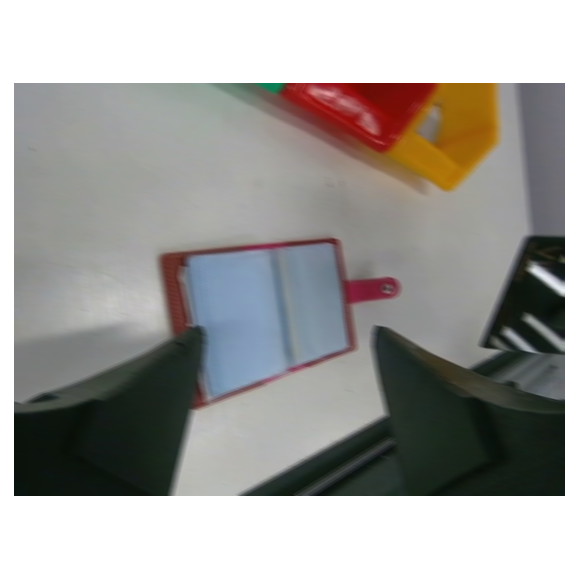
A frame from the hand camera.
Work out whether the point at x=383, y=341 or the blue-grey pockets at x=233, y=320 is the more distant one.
The blue-grey pockets at x=233, y=320

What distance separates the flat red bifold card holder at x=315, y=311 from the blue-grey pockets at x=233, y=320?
76 mm

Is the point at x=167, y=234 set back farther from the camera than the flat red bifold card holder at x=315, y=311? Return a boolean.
False

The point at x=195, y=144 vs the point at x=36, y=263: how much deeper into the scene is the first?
56 mm

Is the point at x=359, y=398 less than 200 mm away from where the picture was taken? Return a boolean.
False

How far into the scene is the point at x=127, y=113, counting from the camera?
206 mm

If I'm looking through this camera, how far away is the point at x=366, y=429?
328 mm

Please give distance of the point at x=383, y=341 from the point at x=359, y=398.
204 mm

